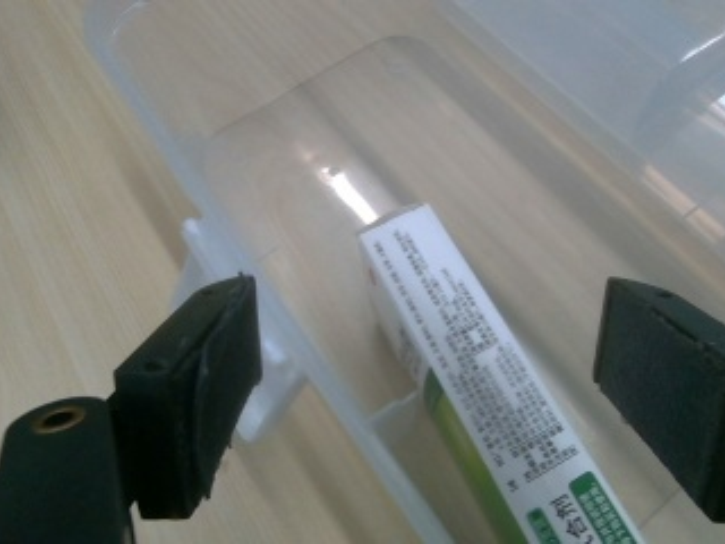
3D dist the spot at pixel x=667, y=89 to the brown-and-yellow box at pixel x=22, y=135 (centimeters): No brown-and-yellow box in view.
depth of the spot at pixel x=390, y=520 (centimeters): 21.4
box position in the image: x=458, y=341
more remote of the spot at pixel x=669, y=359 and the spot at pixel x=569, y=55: spot at pixel x=569, y=55
